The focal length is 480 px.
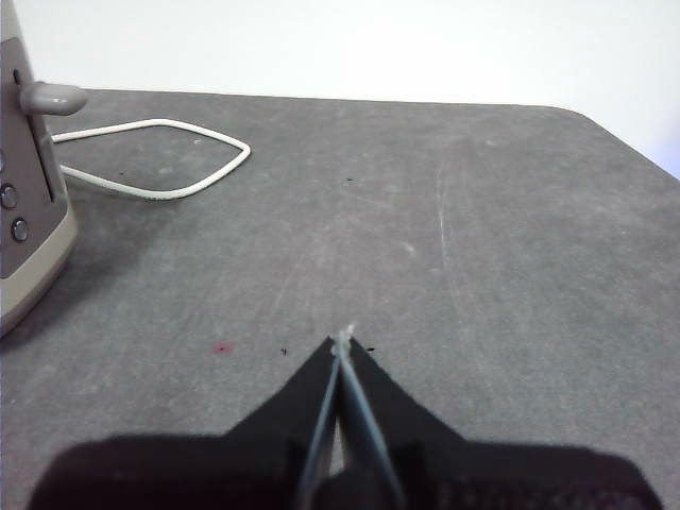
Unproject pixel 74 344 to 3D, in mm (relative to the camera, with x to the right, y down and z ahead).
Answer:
(-160, 54, 282)

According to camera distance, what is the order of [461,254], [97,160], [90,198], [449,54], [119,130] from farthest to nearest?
[449,54] → [119,130] → [97,160] → [90,198] → [461,254]

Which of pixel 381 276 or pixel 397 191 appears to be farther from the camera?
pixel 397 191

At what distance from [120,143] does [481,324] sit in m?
0.439

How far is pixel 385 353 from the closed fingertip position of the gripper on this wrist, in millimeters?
164

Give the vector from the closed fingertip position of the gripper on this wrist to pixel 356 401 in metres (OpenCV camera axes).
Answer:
(0.002, 0.005, -0.035)

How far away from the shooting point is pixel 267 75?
71.1cm

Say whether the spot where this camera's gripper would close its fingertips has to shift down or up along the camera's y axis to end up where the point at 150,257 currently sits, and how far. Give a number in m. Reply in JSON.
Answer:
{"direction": "up", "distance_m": 0.023}

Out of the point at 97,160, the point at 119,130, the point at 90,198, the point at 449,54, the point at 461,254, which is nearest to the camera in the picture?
the point at 461,254

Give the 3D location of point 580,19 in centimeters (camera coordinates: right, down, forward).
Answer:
(32.7, -33.0, 67.8)

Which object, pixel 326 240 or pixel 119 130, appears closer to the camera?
pixel 326 240

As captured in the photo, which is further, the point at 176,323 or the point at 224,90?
the point at 224,90

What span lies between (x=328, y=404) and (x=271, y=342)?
0.201m

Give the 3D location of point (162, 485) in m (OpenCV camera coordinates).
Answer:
(-0.020, 0.025, 0.052)

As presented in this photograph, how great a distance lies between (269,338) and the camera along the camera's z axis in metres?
0.297

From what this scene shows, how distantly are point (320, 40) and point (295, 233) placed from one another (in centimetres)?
40.2

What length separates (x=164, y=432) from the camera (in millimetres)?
238

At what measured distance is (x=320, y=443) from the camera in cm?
9.0

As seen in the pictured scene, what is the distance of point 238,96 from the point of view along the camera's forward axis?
71.4 cm

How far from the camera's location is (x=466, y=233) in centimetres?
42.0

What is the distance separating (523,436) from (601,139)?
1.750 ft

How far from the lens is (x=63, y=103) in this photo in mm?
263

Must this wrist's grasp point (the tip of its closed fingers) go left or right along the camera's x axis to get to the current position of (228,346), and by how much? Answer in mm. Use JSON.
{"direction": "left", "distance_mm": 72}

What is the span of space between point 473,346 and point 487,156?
0.333m

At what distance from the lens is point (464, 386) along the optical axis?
27.4cm

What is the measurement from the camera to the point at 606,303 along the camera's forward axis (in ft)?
1.139

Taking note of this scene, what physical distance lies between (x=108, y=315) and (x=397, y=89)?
0.563 metres
